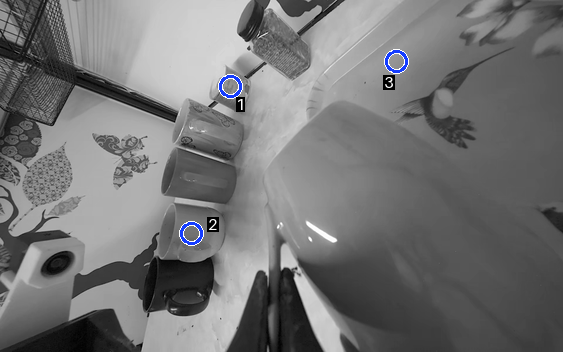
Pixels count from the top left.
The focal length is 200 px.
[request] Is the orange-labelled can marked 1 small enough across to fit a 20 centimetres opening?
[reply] yes
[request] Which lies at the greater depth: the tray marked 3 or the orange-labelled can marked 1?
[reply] the orange-labelled can
